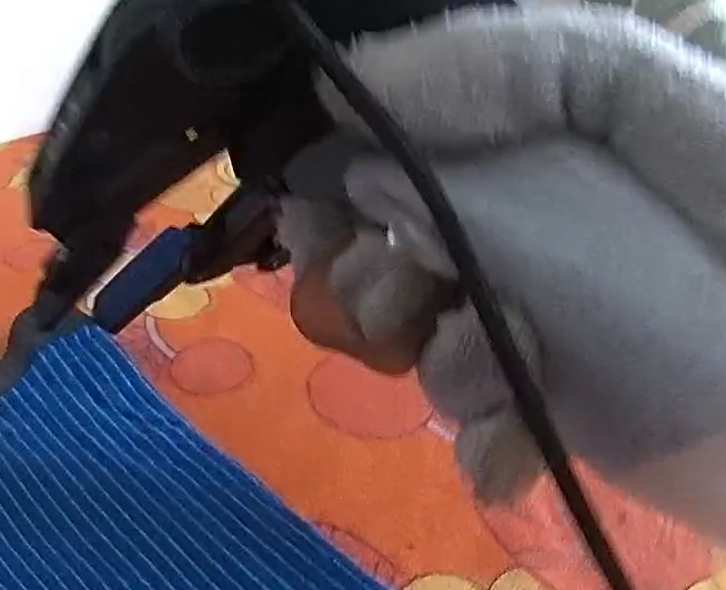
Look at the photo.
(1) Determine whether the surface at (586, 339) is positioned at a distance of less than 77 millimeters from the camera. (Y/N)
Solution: N
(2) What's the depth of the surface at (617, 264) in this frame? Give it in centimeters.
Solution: 11.1 centimeters
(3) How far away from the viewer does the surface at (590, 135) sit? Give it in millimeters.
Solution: 122 millimeters
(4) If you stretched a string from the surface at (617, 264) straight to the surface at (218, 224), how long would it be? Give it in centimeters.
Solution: 15.1 centimeters
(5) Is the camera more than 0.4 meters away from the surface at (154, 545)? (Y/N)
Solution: N
